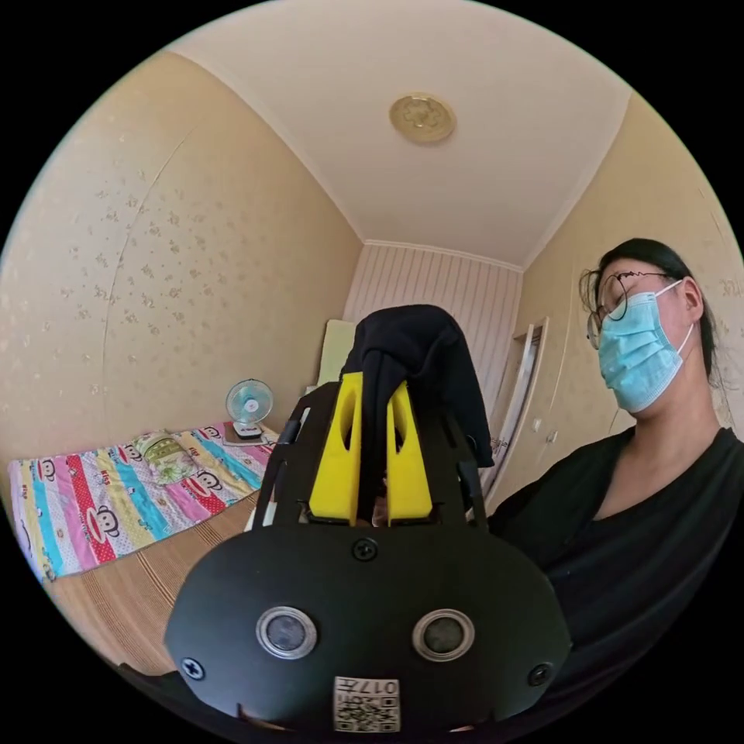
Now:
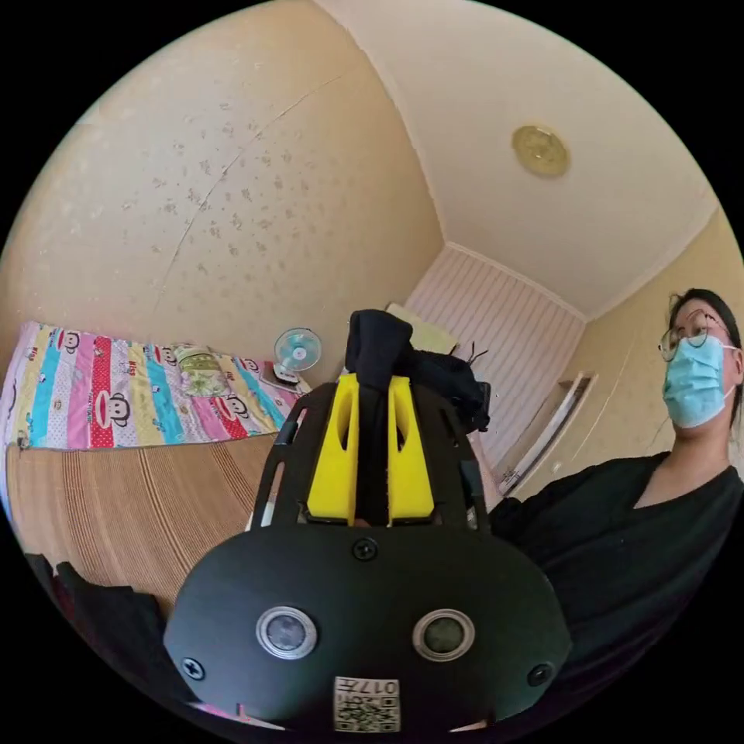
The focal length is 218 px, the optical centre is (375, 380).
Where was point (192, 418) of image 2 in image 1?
[171, 507]
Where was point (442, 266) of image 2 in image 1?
[367, 267]
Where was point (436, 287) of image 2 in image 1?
[367, 288]
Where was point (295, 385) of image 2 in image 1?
[260, 437]
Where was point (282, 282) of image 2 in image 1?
[211, 342]
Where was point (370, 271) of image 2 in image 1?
[295, 298]
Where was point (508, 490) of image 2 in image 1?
[503, 456]
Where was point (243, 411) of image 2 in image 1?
[216, 483]
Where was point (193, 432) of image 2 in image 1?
[176, 521]
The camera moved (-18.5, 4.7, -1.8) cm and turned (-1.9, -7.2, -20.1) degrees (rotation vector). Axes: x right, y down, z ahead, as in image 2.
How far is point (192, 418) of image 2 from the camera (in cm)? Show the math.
Match in image 1: (171, 507)
Lens distortion: too large to triangulate
Depth: about 89.6 cm
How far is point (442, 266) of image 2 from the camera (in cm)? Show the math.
Match in image 1: (367, 267)
Lens distortion: too large to triangulate
Depth: about 351.5 cm
